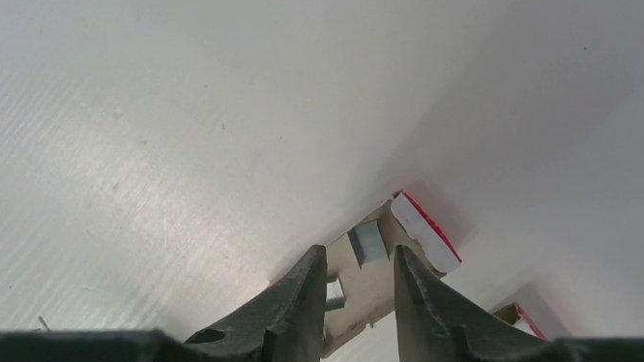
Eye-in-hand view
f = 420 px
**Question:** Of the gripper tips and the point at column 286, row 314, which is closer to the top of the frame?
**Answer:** the gripper tips

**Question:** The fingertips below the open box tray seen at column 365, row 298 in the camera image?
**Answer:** no

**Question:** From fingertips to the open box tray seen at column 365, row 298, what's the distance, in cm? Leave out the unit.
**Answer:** 3.7

